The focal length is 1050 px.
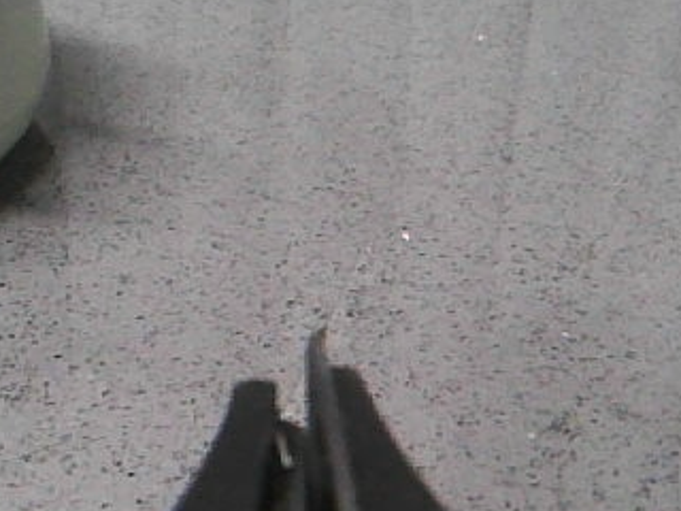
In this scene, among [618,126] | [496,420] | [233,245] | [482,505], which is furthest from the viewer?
[618,126]

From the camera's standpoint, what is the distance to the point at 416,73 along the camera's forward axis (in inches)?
21.38

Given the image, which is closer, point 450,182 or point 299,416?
point 299,416

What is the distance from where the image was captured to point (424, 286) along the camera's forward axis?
0.396 m

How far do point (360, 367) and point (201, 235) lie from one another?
0.095 meters

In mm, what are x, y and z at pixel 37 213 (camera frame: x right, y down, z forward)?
(-123, -17, 421)

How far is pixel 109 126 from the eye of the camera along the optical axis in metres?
0.482

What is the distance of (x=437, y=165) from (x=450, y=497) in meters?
0.188

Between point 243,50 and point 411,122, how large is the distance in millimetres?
114

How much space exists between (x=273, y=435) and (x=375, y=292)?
294 millimetres

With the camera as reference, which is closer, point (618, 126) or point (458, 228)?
point (458, 228)

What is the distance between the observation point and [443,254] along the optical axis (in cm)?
41.3

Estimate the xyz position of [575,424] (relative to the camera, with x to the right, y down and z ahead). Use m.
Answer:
(0.074, 0.053, 0.344)

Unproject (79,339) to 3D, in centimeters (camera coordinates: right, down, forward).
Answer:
(-9.0, 2.9, 36.3)

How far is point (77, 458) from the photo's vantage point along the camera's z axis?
320 millimetres

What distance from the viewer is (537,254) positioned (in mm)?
418

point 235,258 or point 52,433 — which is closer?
point 52,433

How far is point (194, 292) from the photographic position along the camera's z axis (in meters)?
0.387

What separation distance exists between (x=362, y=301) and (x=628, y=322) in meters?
0.095

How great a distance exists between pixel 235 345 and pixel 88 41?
0.858 ft

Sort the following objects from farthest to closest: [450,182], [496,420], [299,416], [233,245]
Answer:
[450,182], [233,245], [496,420], [299,416]

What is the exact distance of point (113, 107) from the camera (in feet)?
1.633

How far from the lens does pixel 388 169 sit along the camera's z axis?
0.463m
